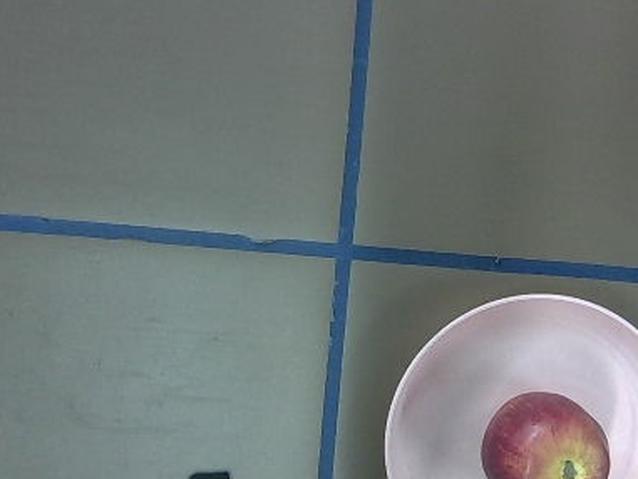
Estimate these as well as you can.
Need depth of the plate at <439, 407> from the camera. Answer in centimeters.
50.5
Need depth of the apple at <545, 456> from the camera. Answer in centimeters.
43.5
Need depth of the spot at <278, 7> from the camera. Answer in centimeters.
50.5
Need depth of the spot at <235, 76> from the camera. Answer in centimeters.
50.8
Need depth of the spot at <610, 92> from the camera. Answer in centimeters.
49.9
